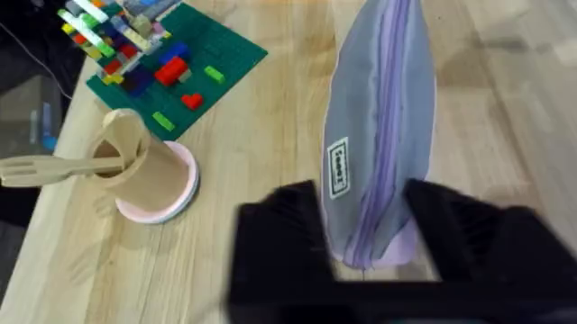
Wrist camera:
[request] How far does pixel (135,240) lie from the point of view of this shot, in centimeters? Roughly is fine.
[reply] 29 centimeters
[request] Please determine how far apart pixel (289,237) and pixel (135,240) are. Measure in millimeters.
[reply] 222 millimeters
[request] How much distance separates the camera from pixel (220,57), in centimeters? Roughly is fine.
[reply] 37 centimeters
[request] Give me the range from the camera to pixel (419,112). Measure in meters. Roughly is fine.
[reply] 0.22 meters
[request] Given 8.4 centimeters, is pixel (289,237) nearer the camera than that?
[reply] no
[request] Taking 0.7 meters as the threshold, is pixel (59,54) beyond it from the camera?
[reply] yes
